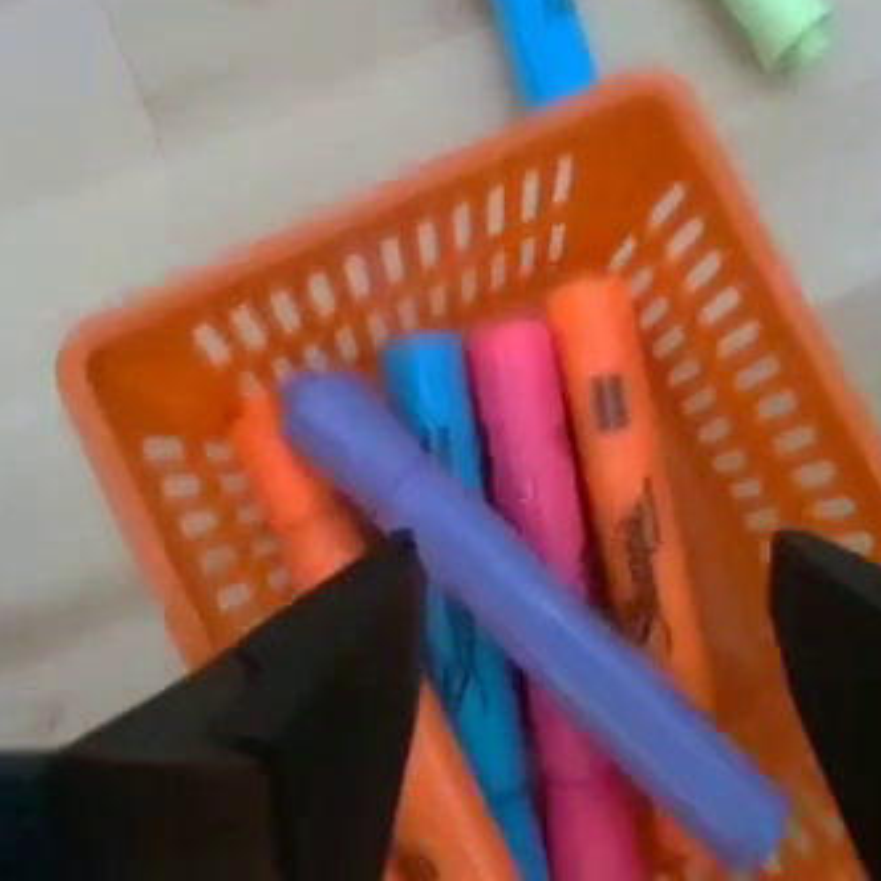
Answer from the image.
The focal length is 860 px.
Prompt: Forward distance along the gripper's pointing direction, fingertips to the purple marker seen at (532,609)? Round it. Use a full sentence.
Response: The gripper's remaining advance to be level with the purple marker seen at (532,609) is 3 centimeters.

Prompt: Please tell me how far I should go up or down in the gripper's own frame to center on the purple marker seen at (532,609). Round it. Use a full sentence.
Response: The up/down move of the end effector in its own frame that lines it up with the purple marker seen at (532,609) is 3 centimeters down.

